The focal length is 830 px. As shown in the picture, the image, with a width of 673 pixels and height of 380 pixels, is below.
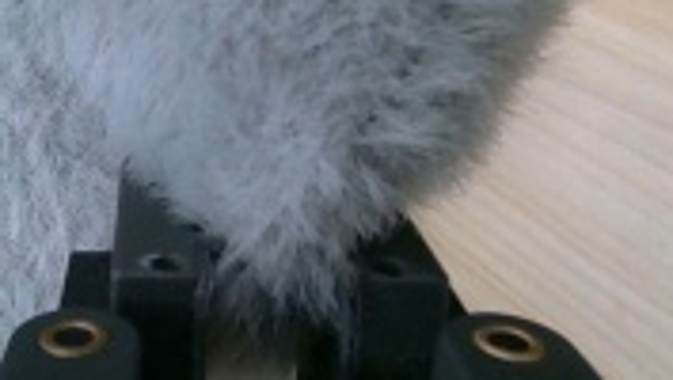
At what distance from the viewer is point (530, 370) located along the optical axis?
7.1 cm

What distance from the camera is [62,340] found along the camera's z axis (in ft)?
0.23

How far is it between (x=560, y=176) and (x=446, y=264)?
0.168 ft

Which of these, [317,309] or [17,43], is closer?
[317,309]

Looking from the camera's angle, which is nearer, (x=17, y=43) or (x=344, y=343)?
(x=344, y=343)

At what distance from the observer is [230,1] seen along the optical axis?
0.283 ft

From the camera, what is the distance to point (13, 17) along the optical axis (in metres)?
0.11

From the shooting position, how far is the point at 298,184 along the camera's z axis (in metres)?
0.08

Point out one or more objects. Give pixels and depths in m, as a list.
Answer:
- mitten (268, 47): 0.085 m
- fluff (264, 332): 0.089 m

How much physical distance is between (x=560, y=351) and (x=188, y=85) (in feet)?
0.14

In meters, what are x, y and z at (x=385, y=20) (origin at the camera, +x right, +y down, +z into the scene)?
(0.004, -0.016, 0.082)

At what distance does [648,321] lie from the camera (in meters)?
0.29

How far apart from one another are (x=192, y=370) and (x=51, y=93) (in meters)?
0.05

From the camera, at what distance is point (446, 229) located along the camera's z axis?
33.0cm

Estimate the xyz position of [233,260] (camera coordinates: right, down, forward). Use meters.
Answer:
(-0.011, 0.007, 0.085)

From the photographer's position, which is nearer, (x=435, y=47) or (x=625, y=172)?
(x=435, y=47)

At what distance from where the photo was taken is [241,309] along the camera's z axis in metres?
0.09

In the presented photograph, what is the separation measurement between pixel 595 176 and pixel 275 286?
252 mm
